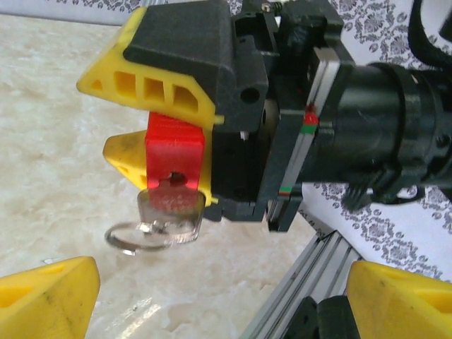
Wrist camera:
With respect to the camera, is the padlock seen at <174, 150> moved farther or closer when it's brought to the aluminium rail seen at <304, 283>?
farther
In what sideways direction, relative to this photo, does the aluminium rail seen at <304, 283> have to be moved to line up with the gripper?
left
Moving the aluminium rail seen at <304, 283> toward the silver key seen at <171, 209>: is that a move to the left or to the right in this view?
left
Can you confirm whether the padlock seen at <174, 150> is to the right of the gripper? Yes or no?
no
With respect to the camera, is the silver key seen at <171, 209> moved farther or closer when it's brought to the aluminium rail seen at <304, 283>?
farther
